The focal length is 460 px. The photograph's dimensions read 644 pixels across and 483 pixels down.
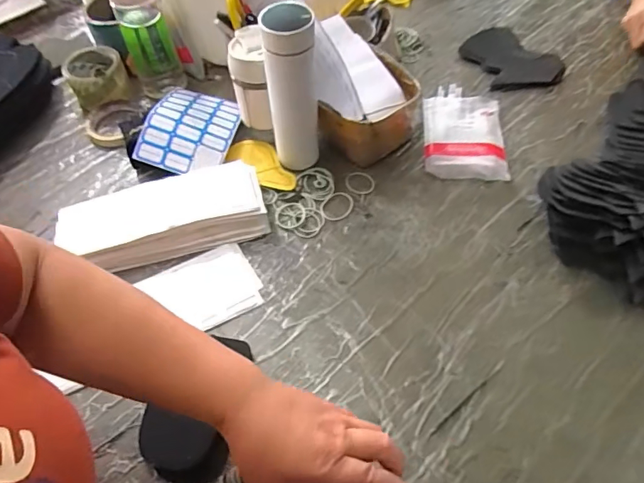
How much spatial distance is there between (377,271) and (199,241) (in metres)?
0.240

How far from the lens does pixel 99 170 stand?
0.701 m

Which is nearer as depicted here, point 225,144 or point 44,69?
point 225,144

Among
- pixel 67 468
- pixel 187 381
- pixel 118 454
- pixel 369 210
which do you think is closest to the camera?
pixel 67 468

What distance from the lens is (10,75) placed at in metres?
0.725

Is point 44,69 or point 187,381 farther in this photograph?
point 44,69

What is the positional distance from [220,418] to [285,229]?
1.061ft

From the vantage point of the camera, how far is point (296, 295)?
1.922 ft

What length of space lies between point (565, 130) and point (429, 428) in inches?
20.24

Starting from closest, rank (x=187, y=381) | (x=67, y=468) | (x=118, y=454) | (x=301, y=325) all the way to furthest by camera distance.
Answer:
1. (x=67, y=468)
2. (x=187, y=381)
3. (x=118, y=454)
4. (x=301, y=325)

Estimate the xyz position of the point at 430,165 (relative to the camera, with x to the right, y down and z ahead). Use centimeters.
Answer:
(16.0, -11.1, 67.6)

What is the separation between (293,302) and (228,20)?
0.404 meters

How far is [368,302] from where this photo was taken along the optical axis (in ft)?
1.899

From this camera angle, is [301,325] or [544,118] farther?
[544,118]

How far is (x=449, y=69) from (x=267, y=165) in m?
0.384

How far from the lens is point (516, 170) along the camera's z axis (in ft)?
2.259

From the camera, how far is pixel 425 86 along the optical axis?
79.7cm

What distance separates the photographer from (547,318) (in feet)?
1.827

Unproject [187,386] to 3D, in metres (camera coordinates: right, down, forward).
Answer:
(-0.103, 0.111, 0.350)

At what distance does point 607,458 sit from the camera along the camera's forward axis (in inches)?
18.31

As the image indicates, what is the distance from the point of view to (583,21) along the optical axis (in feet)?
2.793

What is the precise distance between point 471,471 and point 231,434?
26.1 cm

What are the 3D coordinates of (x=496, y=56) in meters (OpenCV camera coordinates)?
(0.307, -0.325, 0.808)
